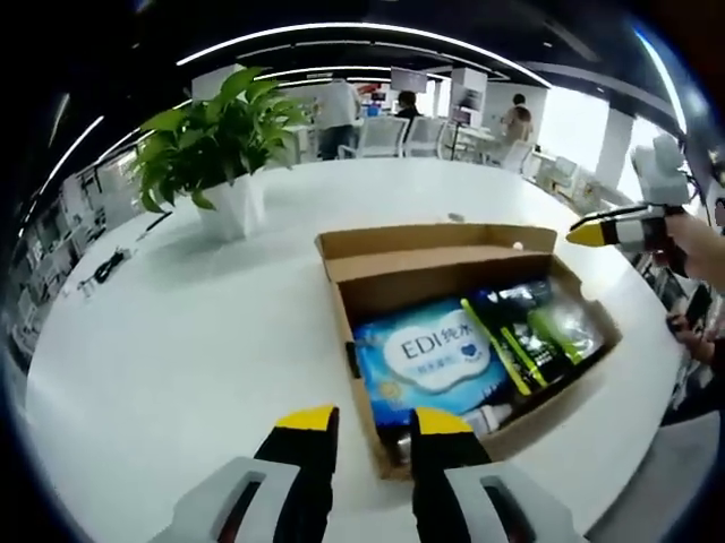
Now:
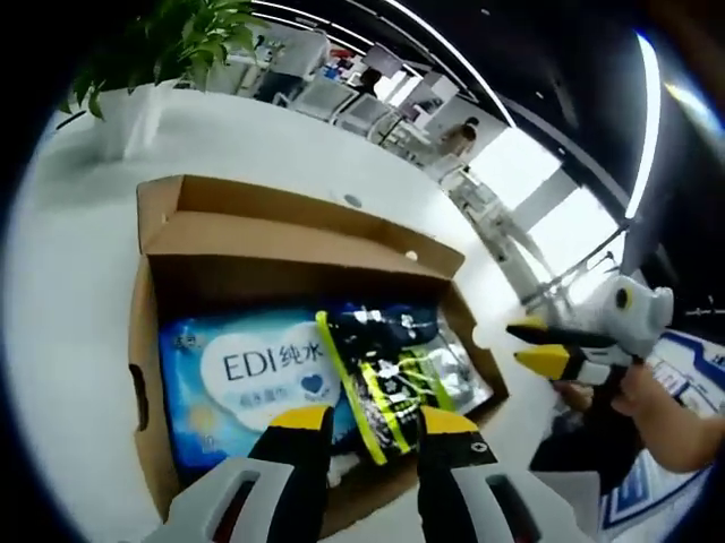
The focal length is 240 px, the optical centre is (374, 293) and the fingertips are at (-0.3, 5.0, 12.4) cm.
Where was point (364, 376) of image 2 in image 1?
[505, 337]
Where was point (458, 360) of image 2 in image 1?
[574, 314]
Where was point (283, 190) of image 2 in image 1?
[400, 225]
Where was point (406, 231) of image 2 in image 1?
[506, 227]
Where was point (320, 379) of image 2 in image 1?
[473, 346]
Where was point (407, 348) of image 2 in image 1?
[532, 313]
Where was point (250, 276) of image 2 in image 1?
[410, 283]
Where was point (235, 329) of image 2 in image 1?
[404, 325]
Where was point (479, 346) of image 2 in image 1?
[589, 299]
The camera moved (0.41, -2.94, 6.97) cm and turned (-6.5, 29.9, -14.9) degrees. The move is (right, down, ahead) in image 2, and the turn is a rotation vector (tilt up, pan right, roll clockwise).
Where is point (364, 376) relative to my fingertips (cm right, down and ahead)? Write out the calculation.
In image 1: (505, 337)
Lens distortion: too large to triangulate
Depth by eye ≈ 16.4 cm
Right of the camera ≈ -0.7 cm
Down from the camera ≈ 5.9 cm
Offset = (right, down, depth) - fingertips = (-0.7, 5.9, 16.4) - (-0.3, 5.0, 12.4) = (-0.4, 0.9, 4.0) cm
Between the fingers? no
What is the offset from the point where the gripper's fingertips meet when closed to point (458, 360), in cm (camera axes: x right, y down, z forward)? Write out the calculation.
In image 1: (574, 314)
Lens distortion: too large to triangulate
Depth by eye ≈ 23.1 cm
Right of the camera ≈ 8.7 cm
Down from the camera ≈ 6.9 cm
Offset = (right, down, depth) - fingertips = (8.7, 6.9, 23.1) - (-0.3, 5.0, 12.4) = (9.0, 1.9, 10.7) cm
Between the fingers? no
